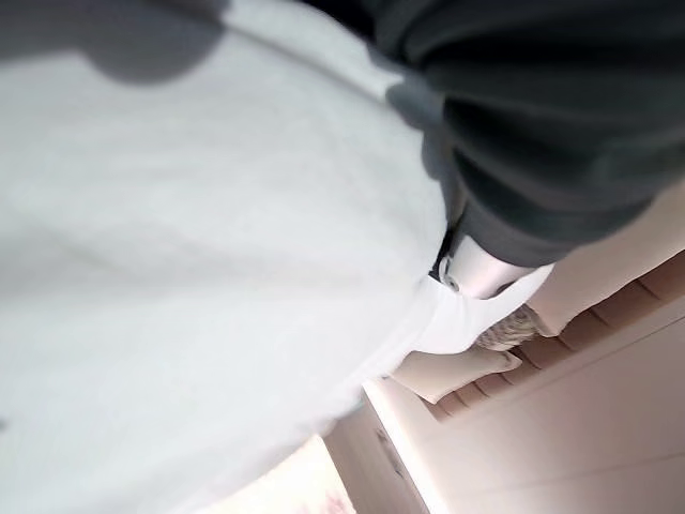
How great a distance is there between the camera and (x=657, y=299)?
3.127 ft
